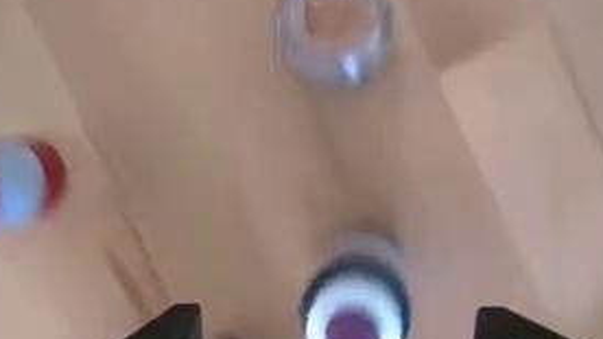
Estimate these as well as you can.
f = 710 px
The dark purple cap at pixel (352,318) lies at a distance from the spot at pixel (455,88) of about 12.5 cm.
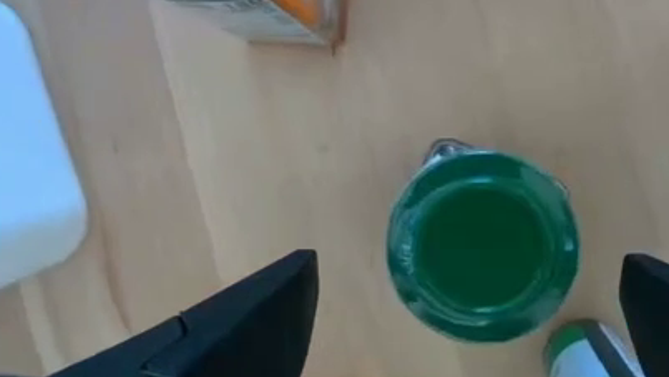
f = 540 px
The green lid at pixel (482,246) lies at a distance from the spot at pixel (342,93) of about 12.9 cm.
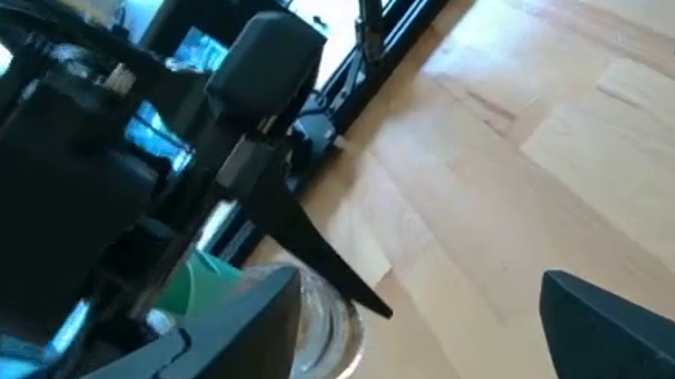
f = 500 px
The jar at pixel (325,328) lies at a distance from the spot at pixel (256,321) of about 8.6 cm.
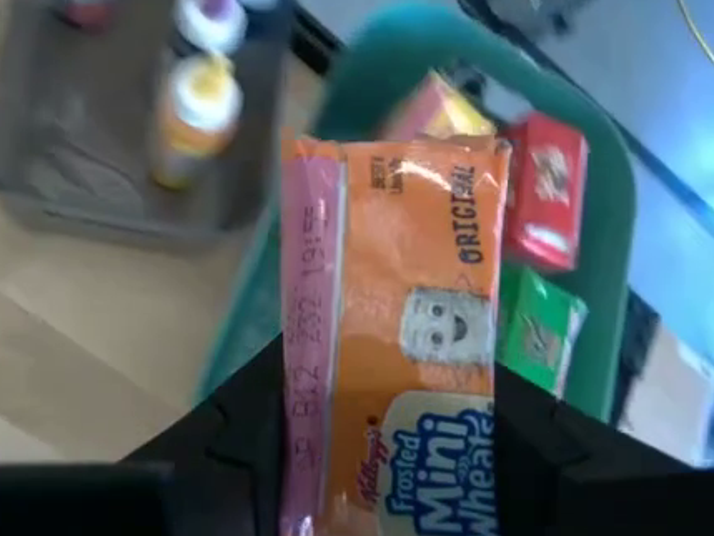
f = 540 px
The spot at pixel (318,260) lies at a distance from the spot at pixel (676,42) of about 253.7 cm.
